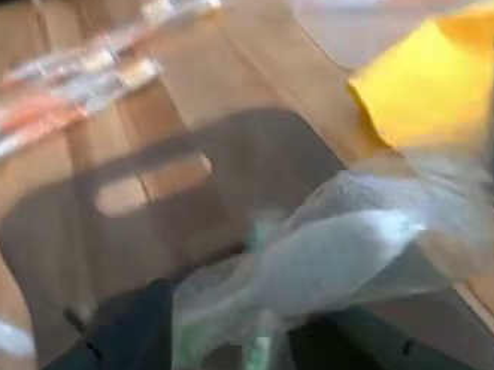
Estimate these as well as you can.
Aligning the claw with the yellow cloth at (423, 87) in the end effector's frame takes 13.2 cm to the right and 2.4 cm up.
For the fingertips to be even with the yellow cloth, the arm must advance 20.8 cm.
